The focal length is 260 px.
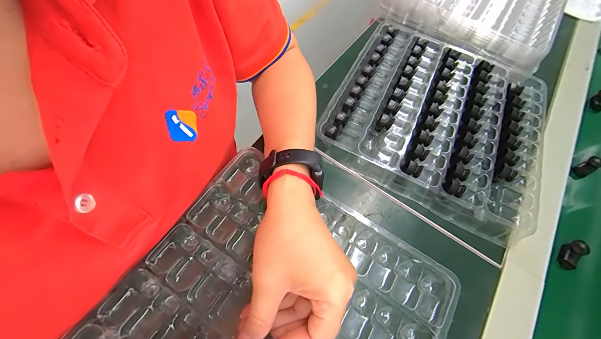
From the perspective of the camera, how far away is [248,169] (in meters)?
0.30

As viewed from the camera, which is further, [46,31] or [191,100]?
[191,100]

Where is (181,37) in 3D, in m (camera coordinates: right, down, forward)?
(-0.082, -0.090, 0.179)

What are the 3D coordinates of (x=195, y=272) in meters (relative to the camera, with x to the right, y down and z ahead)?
(-0.099, 0.097, 0.246)

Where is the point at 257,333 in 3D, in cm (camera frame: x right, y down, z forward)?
(-3.0, 11.4, 18.3)

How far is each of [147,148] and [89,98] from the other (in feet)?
0.18

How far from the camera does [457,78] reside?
37.2cm

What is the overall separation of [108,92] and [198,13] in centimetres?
10.1

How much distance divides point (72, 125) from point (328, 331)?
7.32 inches

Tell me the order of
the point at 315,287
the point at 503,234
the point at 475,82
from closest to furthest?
the point at 315,287
the point at 503,234
the point at 475,82

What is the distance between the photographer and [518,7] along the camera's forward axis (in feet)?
1.39

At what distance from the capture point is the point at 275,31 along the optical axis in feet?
0.88

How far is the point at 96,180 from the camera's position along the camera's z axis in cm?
16.0

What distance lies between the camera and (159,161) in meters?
0.19

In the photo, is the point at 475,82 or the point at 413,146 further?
the point at 475,82

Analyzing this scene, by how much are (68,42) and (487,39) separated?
1.620 feet

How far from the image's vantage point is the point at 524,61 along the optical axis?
38.0 cm

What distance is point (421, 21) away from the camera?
0.42 m

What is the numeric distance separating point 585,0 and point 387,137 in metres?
0.59

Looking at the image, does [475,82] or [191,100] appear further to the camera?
[475,82]

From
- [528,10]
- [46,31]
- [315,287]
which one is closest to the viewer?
[46,31]

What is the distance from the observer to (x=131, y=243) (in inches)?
7.61
